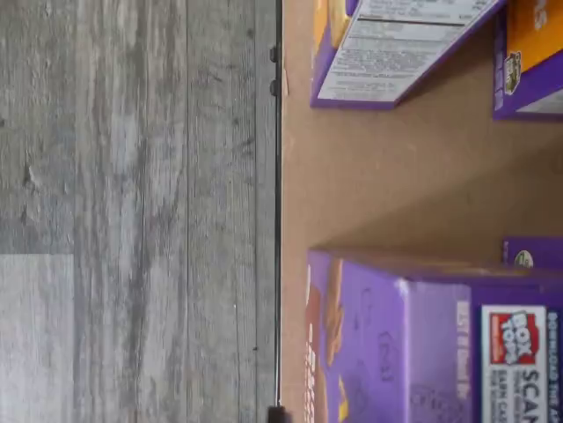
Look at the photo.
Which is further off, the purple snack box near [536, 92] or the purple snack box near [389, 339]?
purple snack box near [536, 92]

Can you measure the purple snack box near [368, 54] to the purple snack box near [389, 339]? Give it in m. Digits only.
0.133

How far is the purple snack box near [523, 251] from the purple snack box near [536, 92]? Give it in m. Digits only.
0.081

